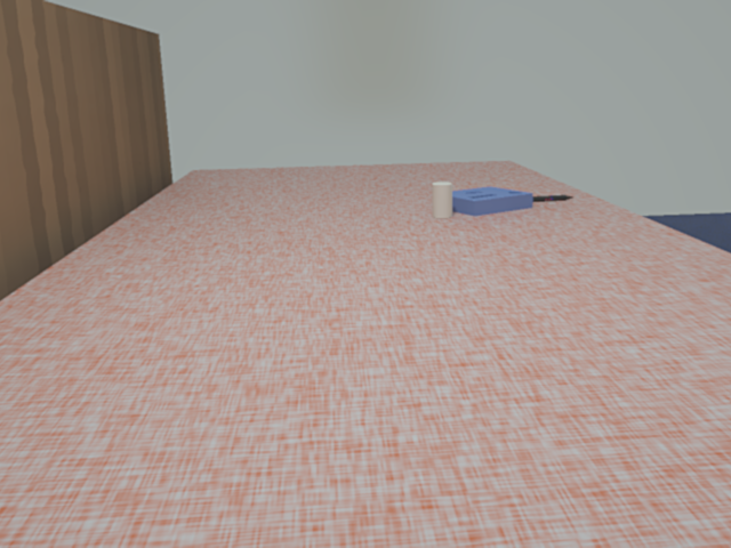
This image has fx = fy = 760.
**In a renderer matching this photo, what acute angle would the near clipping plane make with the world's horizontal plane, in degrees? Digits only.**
76

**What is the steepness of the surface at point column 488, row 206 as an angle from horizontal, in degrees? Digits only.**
89

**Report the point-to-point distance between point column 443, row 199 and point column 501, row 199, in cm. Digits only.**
9.6

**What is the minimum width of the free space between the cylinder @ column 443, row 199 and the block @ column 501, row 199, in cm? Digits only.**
2.4

